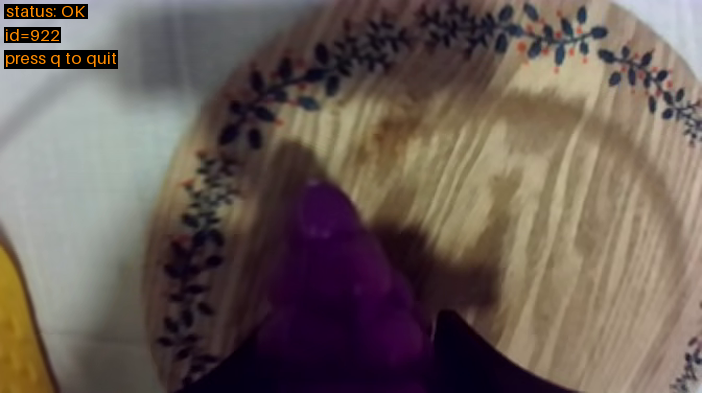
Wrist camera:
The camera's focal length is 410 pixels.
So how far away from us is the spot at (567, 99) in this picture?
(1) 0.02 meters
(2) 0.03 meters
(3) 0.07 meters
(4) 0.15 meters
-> (4) 0.15 meters
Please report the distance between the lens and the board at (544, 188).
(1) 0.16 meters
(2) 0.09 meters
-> (1) 0.16 meters
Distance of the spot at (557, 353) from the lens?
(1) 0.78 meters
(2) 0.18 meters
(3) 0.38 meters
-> (2) 0.18 meters
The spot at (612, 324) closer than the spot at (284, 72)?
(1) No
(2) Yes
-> (1) No
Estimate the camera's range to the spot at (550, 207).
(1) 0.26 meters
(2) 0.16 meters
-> (2) 0.16 meters
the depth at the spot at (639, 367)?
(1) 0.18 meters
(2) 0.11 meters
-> (1) 0.18 meters
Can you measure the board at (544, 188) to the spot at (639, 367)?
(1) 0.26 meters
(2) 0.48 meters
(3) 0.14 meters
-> (3) 0.14 meters
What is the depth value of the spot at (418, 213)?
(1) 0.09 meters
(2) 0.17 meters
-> (2) 0.17 meters
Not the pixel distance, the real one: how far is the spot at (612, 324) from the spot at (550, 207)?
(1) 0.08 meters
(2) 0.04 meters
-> (1) 0.08 meters
